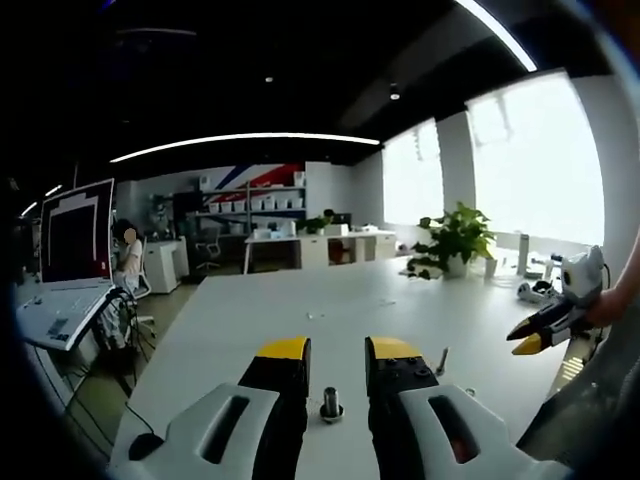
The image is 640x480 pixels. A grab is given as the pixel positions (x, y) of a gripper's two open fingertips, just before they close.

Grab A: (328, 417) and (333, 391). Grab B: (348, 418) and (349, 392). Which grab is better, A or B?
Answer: A

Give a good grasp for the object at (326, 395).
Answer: [[317, 404], [345, 403]]

